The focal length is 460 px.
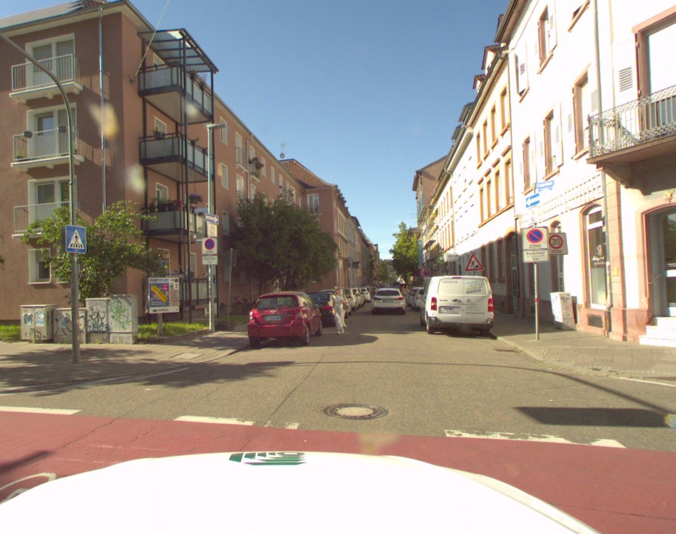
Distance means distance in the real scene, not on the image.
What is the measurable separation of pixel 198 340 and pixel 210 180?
9.76 meters

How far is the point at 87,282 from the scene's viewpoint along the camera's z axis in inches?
523

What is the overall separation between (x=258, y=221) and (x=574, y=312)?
16107 millimetres

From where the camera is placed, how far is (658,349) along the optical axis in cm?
1073

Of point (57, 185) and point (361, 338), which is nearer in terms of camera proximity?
point (361, 338)

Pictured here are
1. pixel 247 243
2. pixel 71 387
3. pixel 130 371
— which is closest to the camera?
pixel 71 387

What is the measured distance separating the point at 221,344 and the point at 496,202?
60.4 feet

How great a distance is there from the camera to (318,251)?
87.2ft

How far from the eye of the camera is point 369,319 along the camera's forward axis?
2187 cm

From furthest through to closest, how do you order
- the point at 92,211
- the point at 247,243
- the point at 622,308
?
the point at 247,243
the point at 92,211
the point at 622,308

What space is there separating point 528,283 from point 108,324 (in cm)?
1651

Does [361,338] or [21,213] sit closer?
[361,338]

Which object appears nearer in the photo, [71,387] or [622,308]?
[71,387]

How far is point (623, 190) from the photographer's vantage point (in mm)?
12280

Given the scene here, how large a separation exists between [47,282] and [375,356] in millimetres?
14144

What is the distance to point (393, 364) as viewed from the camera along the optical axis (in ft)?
30.5

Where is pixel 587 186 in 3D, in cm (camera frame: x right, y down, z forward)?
(652, -213, 1387)

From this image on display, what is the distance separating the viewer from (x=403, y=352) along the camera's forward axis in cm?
1079

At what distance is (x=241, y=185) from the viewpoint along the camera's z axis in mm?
30694

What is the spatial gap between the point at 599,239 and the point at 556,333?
2.98 meters

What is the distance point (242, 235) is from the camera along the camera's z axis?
26.6 m

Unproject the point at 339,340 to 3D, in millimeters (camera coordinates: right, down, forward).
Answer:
(-74, 2114, 13597)

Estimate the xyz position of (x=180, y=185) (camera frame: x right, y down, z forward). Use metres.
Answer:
(-7.58, -3.79, 20.97)
